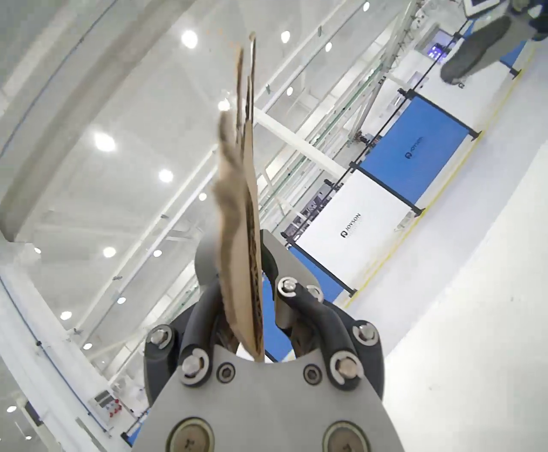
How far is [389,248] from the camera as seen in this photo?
108.38 inches

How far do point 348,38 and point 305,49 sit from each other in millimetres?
1616

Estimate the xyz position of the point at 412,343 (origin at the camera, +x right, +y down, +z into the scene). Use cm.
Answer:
(28.6, 22.0, 38.5)

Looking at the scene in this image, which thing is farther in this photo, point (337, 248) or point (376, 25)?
point (376, 25)

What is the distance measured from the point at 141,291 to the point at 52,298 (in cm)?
170.1

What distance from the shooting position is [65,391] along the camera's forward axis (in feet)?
7.770

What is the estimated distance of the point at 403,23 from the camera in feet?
15.932

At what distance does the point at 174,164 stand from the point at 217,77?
1853mm

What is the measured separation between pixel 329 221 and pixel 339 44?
507.1 centimetres

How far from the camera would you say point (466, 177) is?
224.6 cm

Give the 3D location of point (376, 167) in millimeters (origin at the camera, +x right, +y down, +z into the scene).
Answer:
(1560, -921, 2878)

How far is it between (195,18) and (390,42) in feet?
17.585

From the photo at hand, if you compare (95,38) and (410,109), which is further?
(410,109)

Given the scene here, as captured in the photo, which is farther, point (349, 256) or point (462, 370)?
point (349, 256)

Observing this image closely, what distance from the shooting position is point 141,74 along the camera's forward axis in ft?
9.215

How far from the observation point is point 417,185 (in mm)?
2781

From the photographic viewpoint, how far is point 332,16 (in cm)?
422.1

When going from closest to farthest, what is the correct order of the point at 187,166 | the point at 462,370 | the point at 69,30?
the point at 462,370 < the point at 69,30 < the point at 187,166

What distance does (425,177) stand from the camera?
109.15 inches

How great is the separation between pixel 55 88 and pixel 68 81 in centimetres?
17.0

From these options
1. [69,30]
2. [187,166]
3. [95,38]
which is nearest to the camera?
[69,30]

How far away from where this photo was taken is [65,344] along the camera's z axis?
9.386 ft

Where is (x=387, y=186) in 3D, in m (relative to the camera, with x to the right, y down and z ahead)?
(1.693, -0.631, 2.834)
